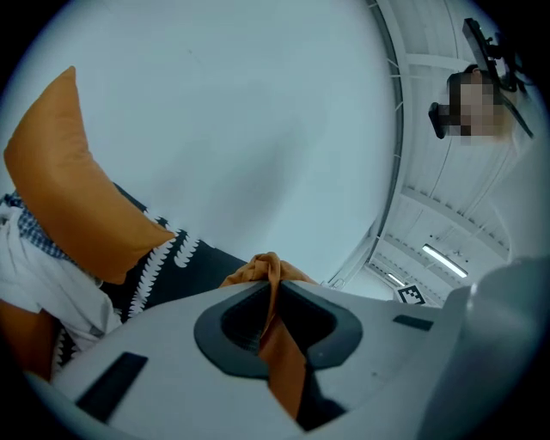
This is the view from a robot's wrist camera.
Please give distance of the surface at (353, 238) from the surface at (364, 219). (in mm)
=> about 292 mm
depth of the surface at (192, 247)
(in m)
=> about 0.353 m
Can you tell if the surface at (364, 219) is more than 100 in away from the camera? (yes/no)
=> no
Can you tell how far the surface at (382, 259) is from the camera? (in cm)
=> about 405.3 cm
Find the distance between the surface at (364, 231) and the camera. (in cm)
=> about 181.2 cm
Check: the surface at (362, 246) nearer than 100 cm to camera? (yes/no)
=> no
